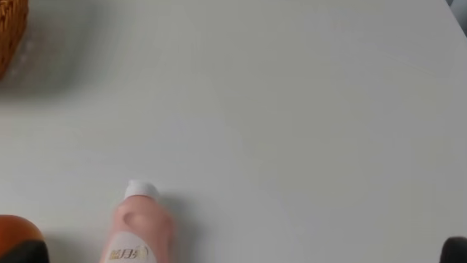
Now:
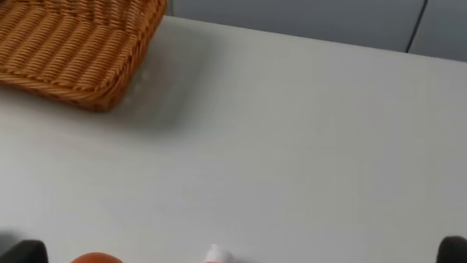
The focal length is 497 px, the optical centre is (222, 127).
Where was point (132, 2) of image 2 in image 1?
out of view
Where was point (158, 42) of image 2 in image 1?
[40, 13]
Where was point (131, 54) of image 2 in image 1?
[3, 14]
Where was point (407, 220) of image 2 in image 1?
[329, 121]
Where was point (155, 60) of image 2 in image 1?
[39, 30]
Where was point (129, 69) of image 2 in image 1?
[4, 28]
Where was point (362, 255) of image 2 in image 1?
[291, 161]
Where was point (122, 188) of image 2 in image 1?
[20, 156]
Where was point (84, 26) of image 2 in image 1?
out of view
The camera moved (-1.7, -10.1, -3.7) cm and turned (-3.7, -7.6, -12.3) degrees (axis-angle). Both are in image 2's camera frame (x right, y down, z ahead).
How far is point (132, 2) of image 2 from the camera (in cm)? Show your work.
Match in image 1: out of view, so can't triangulate
Estimated depth ~ 63.5 cm
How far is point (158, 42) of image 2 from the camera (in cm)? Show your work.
Match in image 1: (40, 13)
Lens distortion: small
Without the rotation = (40, 13) rotated by (3.7, 7.6, 12.3) degrees = (139, -45)
Shift in y = -45 - 42 = -87 px
Pixels from centre = -45 - 127 = -172 px
Depth = (focal length * move down - pixels from centre * move ahead) / shift = (497 * (-10.1) - (-172) * (-3.7)) / (-87) = (-5019.7 - 636.4) / (-87) = -5656.1 / (-87) = 65.0 cm
